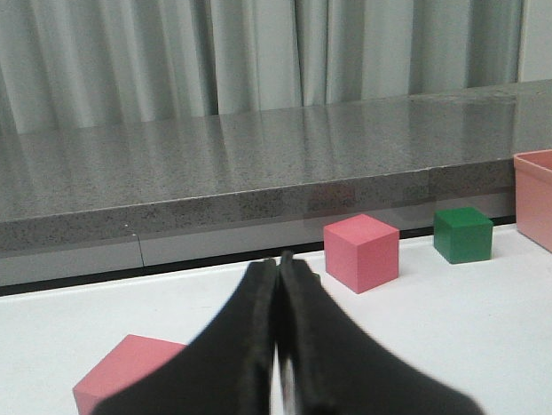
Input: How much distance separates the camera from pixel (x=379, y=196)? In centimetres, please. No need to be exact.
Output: 56 cm
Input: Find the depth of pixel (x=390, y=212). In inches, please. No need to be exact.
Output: 23 in
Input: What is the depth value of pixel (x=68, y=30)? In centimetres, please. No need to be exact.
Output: 102 cm
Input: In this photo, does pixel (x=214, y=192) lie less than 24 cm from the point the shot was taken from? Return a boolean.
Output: False
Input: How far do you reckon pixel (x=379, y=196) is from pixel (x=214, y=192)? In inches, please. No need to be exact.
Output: 8 in
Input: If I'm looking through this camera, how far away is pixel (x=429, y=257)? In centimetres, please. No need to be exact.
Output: 54 cm
